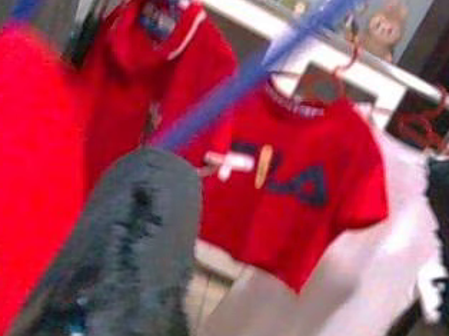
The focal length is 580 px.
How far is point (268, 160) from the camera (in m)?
0.965
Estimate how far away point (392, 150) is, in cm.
103.0
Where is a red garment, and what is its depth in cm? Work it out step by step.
Position in the image: (313, 186)
Edges: (255, 265), (345, 100)
Size in pixels = √((345 − 255)² + (265 − 100)²) = 188 px
Physical size ≈ 31.7 cm
Depth = focal length × physical size / size in pixels = 580 × 31.7 / 188 = 97.8 cm
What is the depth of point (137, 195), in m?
0.076
